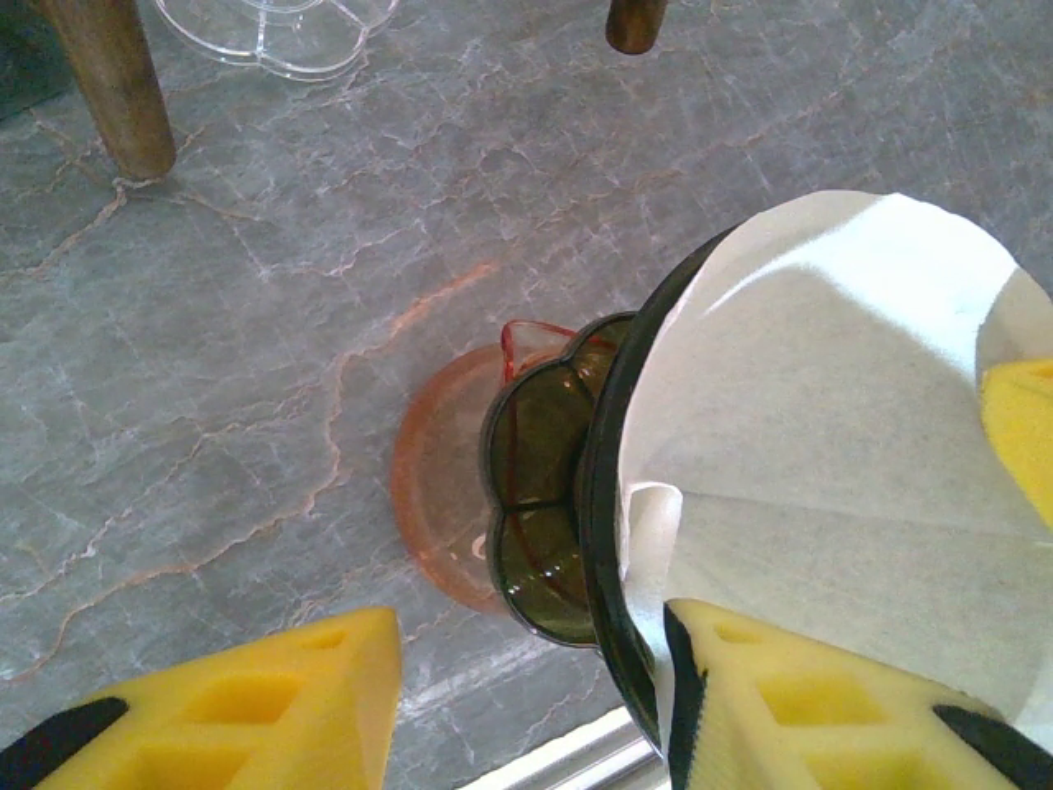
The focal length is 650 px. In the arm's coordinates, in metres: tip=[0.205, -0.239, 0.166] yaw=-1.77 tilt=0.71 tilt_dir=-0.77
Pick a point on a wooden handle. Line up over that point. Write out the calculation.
Wooden handle: pixel (101, 32)
Going straight down, the gripper lands at: (353, 546)
Offset right in the image: about -0.074 m
Offset up in the image: about 0.129 m
Image right, in the arm's axes = (cos(yaw), sin(yaw)) = (cos(-1.77), sin(-1.77)) = (-0.198, -0.980)
Image up, in the arm's axes = (-sin(yaw), cos(yaw)) = (0.980, -0.198)
Move = offset right * image right + offset up * image up = -0.074 * (-0.198, -0.980) + 0.129 * (0.980, -0.198) = (0.141, 0.047) m
Target = tip + move = (0.205, -0.239) + (0.141, 0.047) = (0.346, -0.192) m
Distance to move = sqrt(0.141^2 + 0.047^2) = 0.149 m
Lined up before the move (within 0.02 m)? 0.149 >= 0.02, so no
